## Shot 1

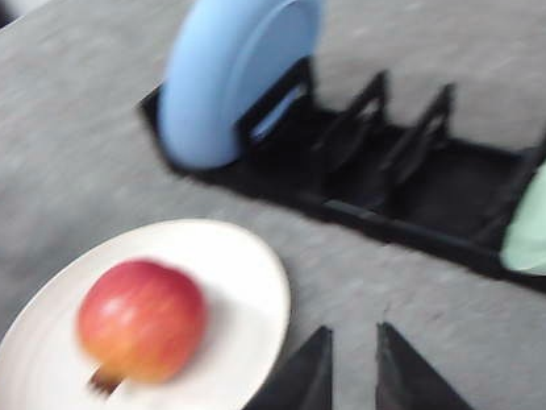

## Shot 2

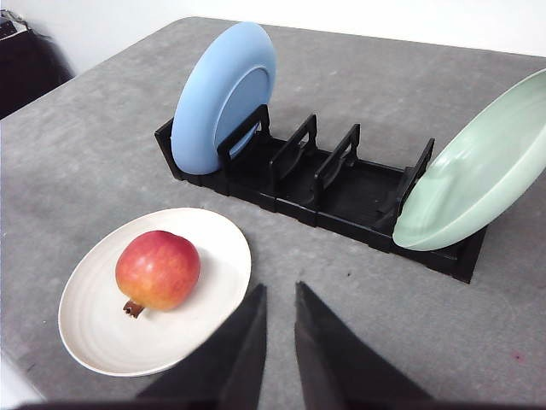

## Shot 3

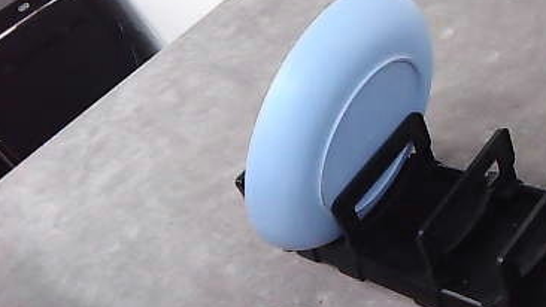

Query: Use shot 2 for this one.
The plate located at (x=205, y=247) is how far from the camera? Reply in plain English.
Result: The image puts the plate located at (x=205, y=247) at a depth of 45.1 centimetres.
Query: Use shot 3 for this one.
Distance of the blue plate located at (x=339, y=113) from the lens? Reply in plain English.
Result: From where the picture was taken, the blue plate located at (x=339, y=113) is about 42.0 centimetres away.
